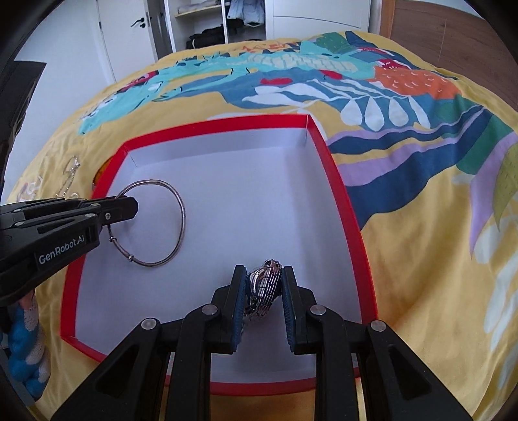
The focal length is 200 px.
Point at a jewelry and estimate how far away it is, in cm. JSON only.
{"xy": [263, 281], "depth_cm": 11.1}
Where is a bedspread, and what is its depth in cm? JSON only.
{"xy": [423, 145], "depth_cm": 18.0}
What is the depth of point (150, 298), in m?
0.123
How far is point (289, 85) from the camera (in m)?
0.273
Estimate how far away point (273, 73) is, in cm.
34.6
